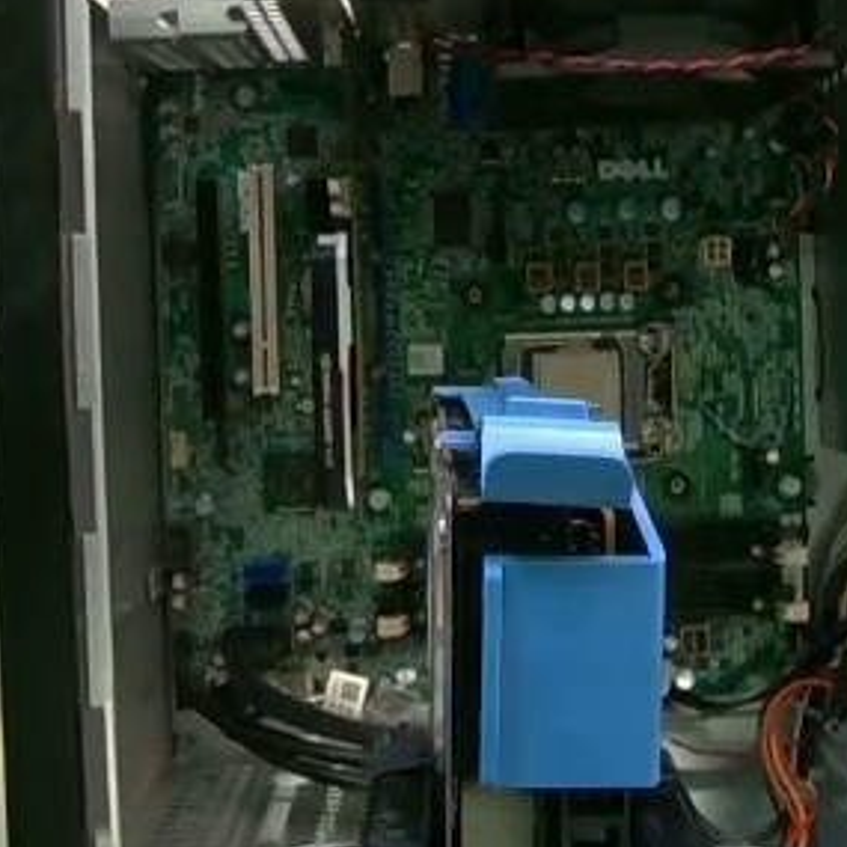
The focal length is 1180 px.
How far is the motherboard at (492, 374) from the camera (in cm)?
44.7
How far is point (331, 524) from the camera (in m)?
0.45
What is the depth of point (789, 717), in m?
0.43
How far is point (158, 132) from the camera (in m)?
0.44
